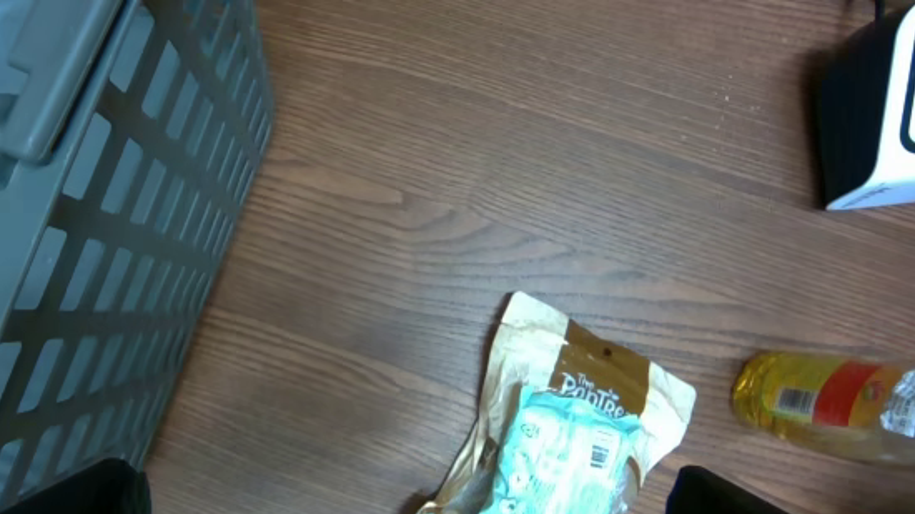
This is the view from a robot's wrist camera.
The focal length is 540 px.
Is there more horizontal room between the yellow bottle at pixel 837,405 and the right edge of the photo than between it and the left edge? No
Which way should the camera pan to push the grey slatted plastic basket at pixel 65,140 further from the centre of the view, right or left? Right
